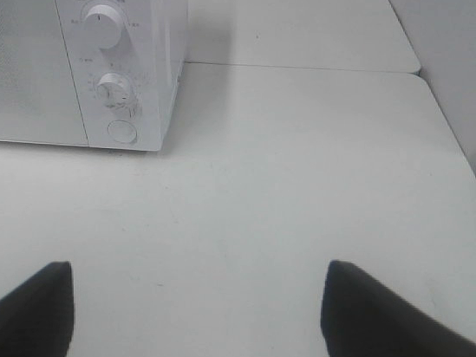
In the camera image, if the gripper moves a little to the right, is it moving away from or toward the round button at (122, 131)?
Options: toward | away from
away from
Sorting detections by x ascending, would the round button at (122, 131) come before or after an object sitting exactly at the image centre?
Options: before | after
before
Suppose someone nudged the top knob at (105, 23) farther from the gripper. In the camera's view, would it shift right or left?
Options: right | left
left
